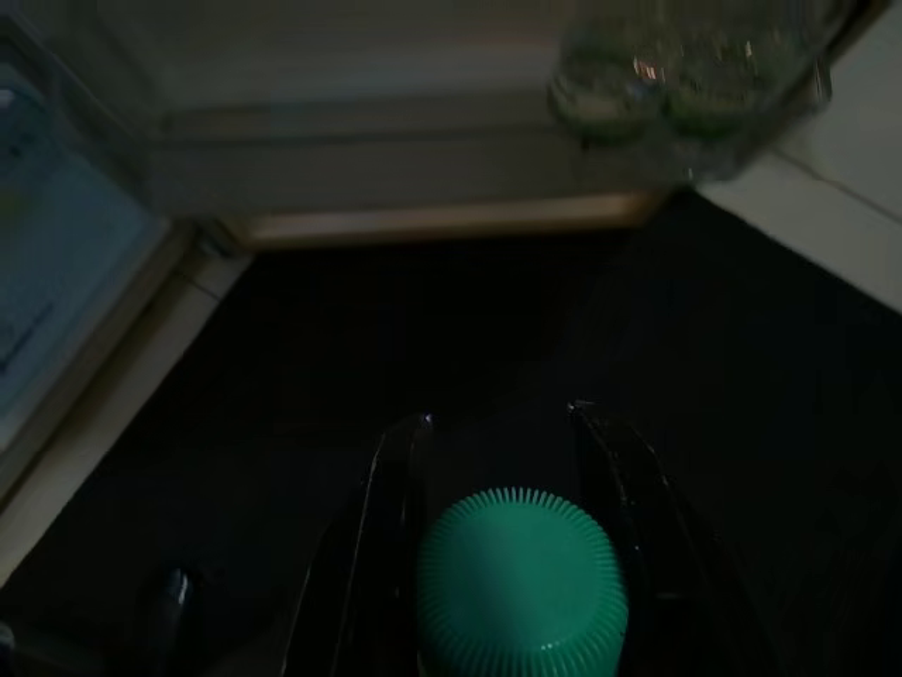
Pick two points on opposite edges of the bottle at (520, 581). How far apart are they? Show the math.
Actual size ≈ 2.6 cm
Endpoints: (417, 581), (623, 581)
Size in pixels = 623 − 417 = 206 px
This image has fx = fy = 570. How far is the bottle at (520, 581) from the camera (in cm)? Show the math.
Distance = focal length × actual size ÷ size in pixels = 570 × 2.6 ÷ 206 = 7.2 cm
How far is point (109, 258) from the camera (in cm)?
58.9
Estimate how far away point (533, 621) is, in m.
0.065
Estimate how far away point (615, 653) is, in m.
0.066
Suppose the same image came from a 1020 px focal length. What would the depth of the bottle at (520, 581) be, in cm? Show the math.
Distance = focal length × actual size ÷ size in pixels = 1020 × 2.6 ÷ 206 = 12.9 cm
